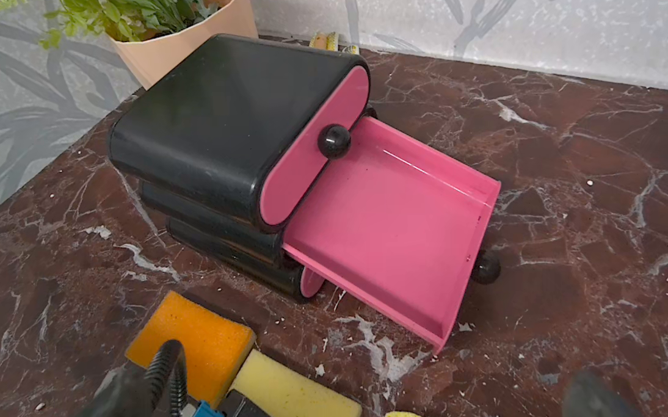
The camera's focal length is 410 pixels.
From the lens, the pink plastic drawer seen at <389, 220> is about 421 millimetres away.
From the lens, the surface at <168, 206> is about 422 millimetres away.
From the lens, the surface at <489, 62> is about 654 millimetres away.
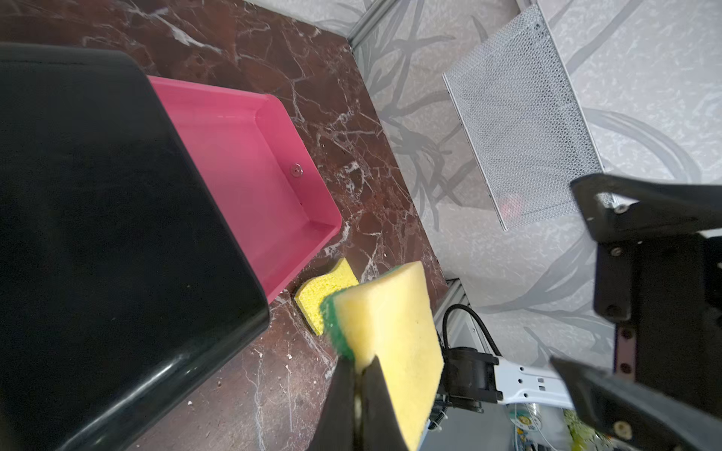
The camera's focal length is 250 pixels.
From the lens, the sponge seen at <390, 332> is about 102 millimetres away.
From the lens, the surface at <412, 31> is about 657 millimetres away.
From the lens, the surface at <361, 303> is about 89 millimetres away.
